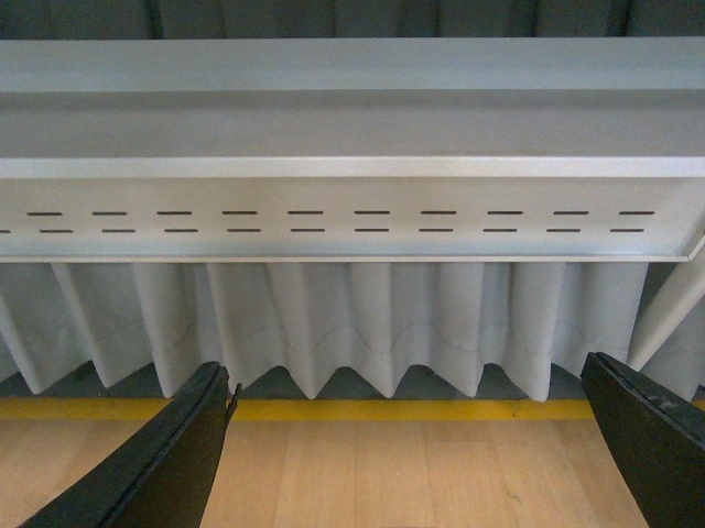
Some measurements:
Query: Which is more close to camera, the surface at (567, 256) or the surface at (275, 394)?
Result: surface at (567, 256)
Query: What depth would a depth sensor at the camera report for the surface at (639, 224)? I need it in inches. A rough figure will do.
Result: 23
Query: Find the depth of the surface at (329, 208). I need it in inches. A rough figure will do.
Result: 22
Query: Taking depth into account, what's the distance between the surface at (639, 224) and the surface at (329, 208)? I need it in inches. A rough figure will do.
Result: 16
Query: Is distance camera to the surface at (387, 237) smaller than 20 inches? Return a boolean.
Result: False
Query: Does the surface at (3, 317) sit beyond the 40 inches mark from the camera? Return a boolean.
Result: False
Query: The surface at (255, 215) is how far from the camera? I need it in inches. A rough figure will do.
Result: 22
